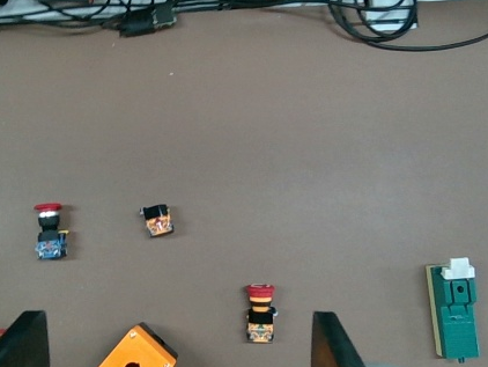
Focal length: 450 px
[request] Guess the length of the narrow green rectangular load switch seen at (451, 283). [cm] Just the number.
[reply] 12.9
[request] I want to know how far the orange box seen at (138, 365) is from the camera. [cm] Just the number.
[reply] 56.4
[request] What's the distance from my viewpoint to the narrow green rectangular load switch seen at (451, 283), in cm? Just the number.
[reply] 57.8
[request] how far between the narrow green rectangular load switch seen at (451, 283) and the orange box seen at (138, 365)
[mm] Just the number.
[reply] 416
